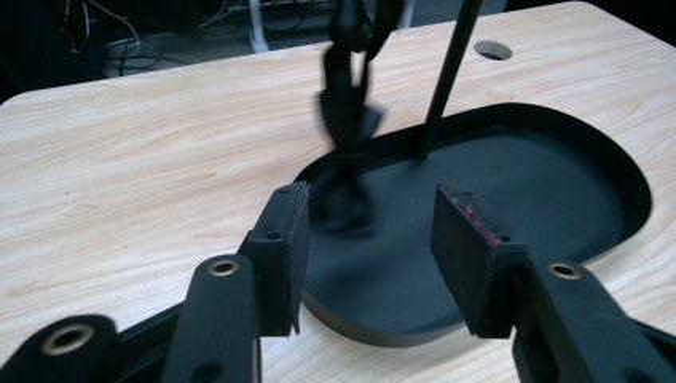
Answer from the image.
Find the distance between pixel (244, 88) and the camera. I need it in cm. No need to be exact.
I'd say 37 cm.

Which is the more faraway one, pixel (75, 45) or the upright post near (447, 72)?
Pixel (75, 45) is the more distant one.

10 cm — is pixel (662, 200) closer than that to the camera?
no

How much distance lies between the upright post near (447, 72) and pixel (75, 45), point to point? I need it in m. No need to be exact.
1.53 m

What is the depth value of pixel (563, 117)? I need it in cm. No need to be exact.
It's roughly 32 cm from the lens.

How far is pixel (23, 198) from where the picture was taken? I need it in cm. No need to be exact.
The camera is 27 cm from pixel (23, 198).

